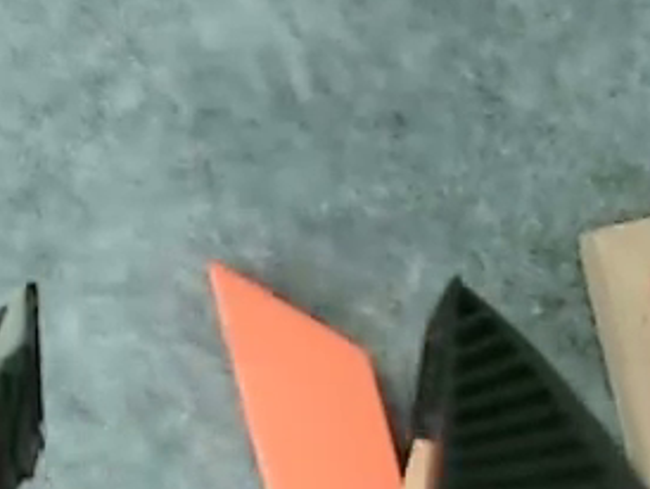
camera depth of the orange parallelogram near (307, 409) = 0.21 m
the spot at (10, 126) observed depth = 0.21 m
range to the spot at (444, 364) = 0.12 m
